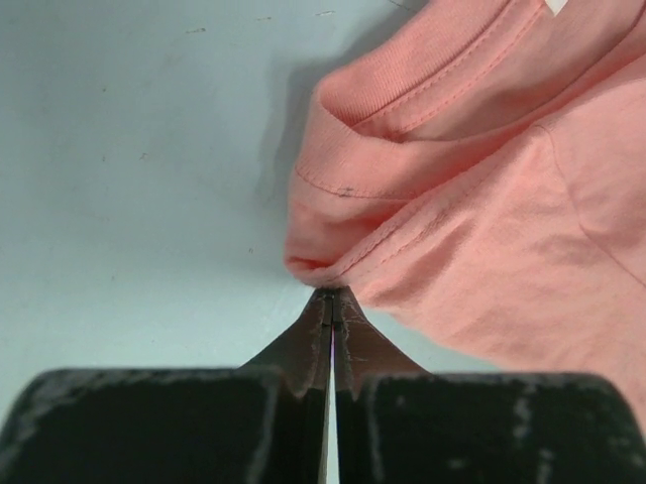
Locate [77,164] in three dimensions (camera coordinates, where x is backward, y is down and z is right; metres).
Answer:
(-0.124, -0.022, -0.069)

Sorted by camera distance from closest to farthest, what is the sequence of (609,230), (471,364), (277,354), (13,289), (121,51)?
(277,354)
(121,51)
(13,289)
(609,230)
(471,364)

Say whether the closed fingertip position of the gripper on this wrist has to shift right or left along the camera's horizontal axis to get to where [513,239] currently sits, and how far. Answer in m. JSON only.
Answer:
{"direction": "right", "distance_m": 0.066}

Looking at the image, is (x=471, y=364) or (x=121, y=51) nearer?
(x=121, y=51)

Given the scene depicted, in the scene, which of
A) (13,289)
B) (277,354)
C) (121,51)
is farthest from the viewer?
(13,289)

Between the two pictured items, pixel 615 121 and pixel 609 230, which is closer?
pixel 615 121

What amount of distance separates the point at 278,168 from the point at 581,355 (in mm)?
167

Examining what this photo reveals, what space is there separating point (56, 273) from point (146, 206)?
0.037 meters

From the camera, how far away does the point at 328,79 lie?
0.403ft

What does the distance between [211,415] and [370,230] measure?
0.116 meters

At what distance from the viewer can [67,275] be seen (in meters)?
0.139

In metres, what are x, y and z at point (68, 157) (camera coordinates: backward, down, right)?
(-0.123, -0.023, -0.071)

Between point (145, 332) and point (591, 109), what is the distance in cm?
16.8

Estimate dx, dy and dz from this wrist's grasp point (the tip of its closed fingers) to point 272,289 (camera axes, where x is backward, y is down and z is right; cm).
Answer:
(-0.7, -0.2, -2.2)

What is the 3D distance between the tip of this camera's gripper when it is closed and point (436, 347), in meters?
0.061

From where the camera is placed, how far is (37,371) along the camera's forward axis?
15.3 centimetres

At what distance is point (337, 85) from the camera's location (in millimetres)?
124

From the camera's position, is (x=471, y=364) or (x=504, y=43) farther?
(x=471, y=364)

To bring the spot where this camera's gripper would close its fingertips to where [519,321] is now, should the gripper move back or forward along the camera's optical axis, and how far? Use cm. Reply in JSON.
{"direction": "forward", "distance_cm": 2.9}

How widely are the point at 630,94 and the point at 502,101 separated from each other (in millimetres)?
44

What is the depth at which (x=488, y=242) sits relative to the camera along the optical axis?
153 millimetres

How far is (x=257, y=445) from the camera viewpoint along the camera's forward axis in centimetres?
3.3

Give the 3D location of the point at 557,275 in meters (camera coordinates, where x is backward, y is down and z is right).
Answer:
(-0.169, 0.014, 0.094)

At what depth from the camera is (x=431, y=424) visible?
3.2 centimetres

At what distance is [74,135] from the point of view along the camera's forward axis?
12.1 centimetres

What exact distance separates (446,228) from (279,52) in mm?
75

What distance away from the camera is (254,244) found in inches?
5.78
